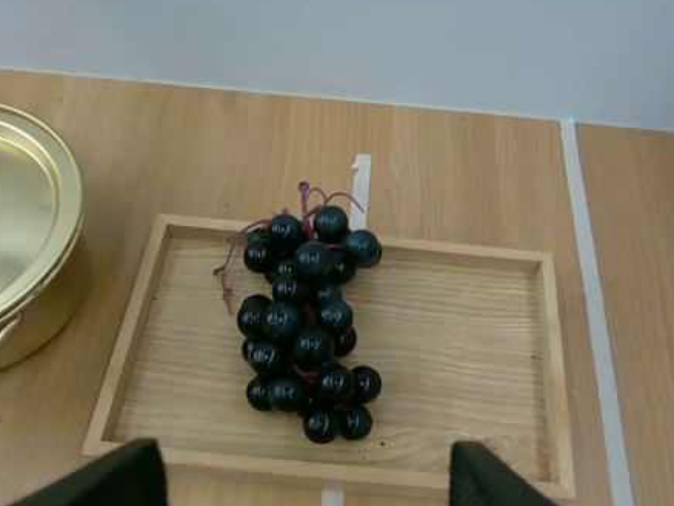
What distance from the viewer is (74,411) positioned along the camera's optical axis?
0.348m

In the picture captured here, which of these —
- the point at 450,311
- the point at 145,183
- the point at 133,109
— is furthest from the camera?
the point at 133,109

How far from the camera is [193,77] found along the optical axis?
1.634 ft

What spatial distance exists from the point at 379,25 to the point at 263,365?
26.2 centimetres

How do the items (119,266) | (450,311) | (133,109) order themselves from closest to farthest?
(450,311) < (119,266) < (133,109)

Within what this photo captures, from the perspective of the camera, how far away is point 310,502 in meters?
0.319

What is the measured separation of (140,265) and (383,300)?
0.163 m

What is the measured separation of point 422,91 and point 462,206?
108 mm

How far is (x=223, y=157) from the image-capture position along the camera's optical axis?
0.461m

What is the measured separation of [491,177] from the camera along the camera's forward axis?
0.453m

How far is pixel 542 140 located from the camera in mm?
474

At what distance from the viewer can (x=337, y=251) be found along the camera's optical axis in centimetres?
35.6

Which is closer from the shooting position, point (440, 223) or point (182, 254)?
point (182, 254)

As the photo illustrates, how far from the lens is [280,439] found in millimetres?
331

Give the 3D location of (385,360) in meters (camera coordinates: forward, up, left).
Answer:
(0.359, -0.066, -0.030)

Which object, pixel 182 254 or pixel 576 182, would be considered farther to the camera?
pixel 576 182

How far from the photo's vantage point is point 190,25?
45.8 centimetres

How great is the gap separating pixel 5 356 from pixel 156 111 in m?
0.225

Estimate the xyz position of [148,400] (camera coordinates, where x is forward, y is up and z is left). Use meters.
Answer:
(0.344, -0.085, 0.108)

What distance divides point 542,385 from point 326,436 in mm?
137

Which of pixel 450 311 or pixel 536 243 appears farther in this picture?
pixel 536 243

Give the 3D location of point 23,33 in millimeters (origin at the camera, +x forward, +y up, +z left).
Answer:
(480, 165, 235)

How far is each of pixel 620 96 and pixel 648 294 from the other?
16.5 cm
